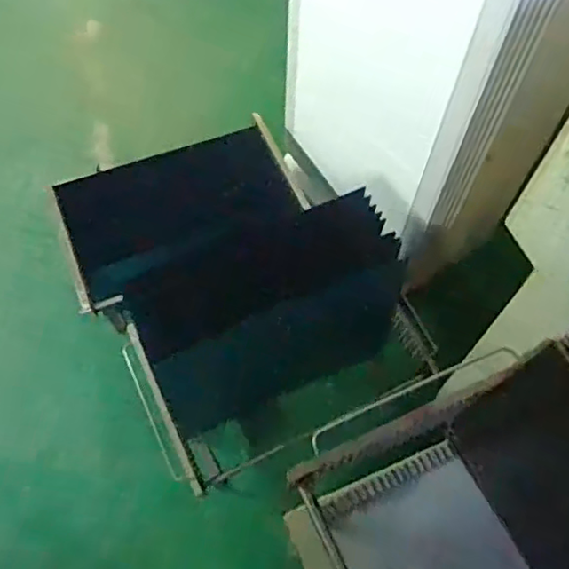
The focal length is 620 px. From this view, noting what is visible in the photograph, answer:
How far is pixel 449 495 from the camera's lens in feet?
3.28

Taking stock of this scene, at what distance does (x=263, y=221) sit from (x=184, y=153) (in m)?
0.28

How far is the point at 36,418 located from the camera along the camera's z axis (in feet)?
5.54

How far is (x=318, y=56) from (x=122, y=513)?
1219 millimetres

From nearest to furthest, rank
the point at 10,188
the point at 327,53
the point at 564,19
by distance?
the point at 564,19
the point at 327,53
the point at 10,188

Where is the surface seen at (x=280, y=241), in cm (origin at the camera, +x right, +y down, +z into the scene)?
(-0.9, -11.2, 159.0)

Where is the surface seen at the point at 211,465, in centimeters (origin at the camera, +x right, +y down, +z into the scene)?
(-17.9, 44.5, 153.5)

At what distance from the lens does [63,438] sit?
1.66 meters

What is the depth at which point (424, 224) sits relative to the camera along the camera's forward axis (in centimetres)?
143.7

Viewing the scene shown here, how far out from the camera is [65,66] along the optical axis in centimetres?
224.1

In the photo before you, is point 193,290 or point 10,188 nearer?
point 193,290

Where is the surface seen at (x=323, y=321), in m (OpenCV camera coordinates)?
(0.096, 0.092, 1.525)

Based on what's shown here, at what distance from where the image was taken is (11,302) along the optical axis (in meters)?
1.80

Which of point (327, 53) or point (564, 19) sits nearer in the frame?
point (564, 19)

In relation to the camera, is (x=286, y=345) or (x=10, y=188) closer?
(x=286, y=345)

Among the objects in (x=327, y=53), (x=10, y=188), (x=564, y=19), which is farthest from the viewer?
(x=10, y=188)

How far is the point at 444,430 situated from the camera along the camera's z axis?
1.05 meters

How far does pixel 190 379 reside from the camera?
5.357 ft

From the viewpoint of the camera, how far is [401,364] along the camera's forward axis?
4.792ft

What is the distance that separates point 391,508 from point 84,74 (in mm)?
1868

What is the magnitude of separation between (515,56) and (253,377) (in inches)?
37.71

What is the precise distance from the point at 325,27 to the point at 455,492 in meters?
1.04

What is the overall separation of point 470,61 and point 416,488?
716 millimetres
